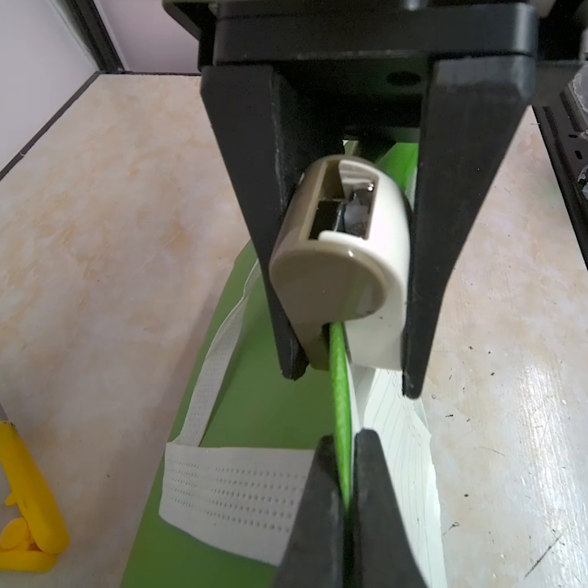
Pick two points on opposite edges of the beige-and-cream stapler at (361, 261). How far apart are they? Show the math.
True span ≈ 3.1 cm
Opposite edges: (273, 252), (409, 266)
Span in pixels = √((409 - 273)² + (266 - 252)²) = 137 px
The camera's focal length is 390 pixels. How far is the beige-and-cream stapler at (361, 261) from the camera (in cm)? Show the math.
Distance from the camera = focal length · true span / span in pixels = 390 · 3.1 / 137 = 8.8 cm
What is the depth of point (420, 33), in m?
0.078
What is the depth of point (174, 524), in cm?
15.6
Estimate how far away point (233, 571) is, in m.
0.120
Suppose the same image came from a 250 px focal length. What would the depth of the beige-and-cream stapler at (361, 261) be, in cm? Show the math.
Distance from the camera = focal length · true span / span in pixels = 250 · 3.1 / 137 = 5.7 cm
